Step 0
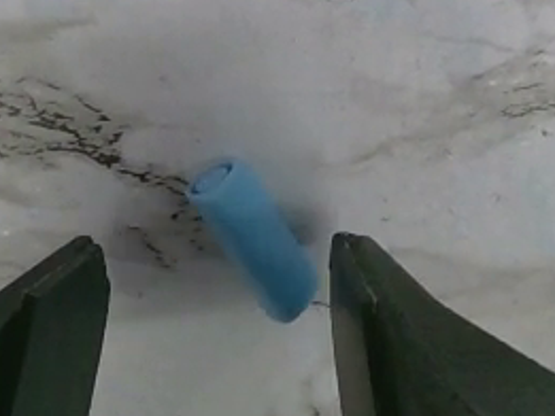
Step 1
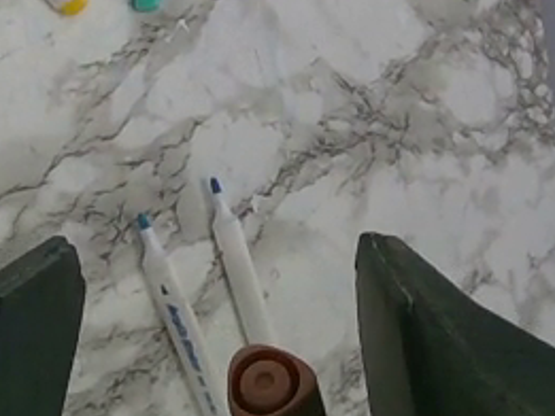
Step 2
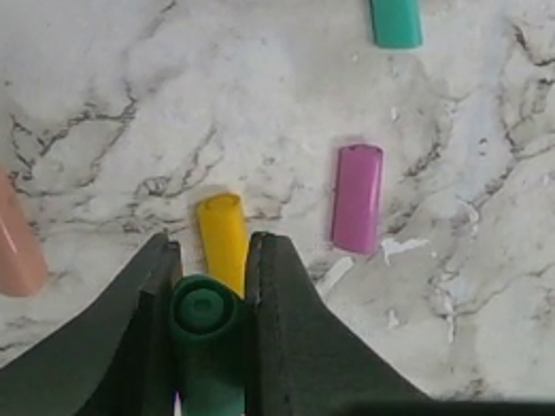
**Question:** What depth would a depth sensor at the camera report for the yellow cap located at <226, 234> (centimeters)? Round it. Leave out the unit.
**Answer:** 22

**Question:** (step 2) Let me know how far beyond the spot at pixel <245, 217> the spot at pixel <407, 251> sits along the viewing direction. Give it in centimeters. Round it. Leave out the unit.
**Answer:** 4

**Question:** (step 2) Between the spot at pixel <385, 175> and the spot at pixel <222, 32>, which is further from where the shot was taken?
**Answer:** spot at pixel <385, 175>

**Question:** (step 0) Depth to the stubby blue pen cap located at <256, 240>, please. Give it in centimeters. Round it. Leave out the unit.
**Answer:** 15

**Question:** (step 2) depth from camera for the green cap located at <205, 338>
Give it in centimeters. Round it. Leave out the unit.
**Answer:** 12

